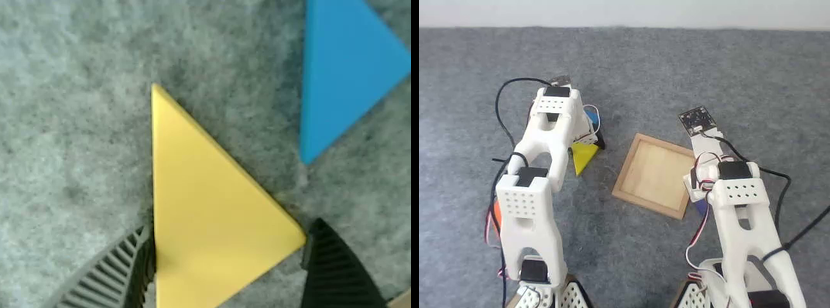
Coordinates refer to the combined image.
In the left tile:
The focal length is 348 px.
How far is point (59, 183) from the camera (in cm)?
10.7
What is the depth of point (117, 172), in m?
0.105
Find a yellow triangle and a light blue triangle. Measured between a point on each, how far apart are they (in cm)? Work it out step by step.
Yellow triangle: at (202, 225), depth ~ 11.1 cm
Light blue triangle: at (342, 69), depth ~ 8.5 cm
Offset across the image ~ 5.2 cm
Depth offset = 11.1 - 8.5 = 2.6 cm
Straight-line distance = sqrt(offset across the image**2 + depth offset**2) = sqrt(5.2**2 + 2.6**2) = 5.8 cm
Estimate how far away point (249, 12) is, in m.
0.083
